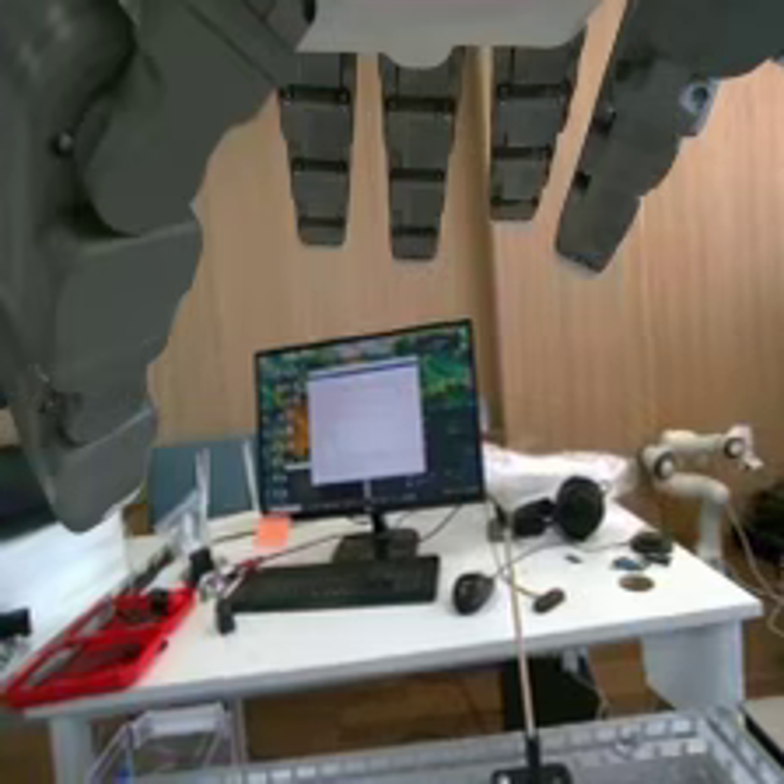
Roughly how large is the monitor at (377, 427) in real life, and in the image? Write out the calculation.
Physical span ≈ 51.7 cm
Edge pixels: (260, 435), (476, 422)
Span in the image = √((476 − 260)² + (435 − 422)²) = 216 px
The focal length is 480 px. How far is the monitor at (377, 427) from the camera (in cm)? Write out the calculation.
Depth = focal length × physical span ÷ span in the image = 480 × 51.7 ÷ 216 = 114.9 cm
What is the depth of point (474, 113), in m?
2.75
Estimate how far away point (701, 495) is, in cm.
230.6
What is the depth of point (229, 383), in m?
2.74
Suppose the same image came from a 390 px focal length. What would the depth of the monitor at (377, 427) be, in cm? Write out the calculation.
Depth = focal length × physical span ÷ span in the image = 390 × 51.7 ÷ 216 = 93.3 cm
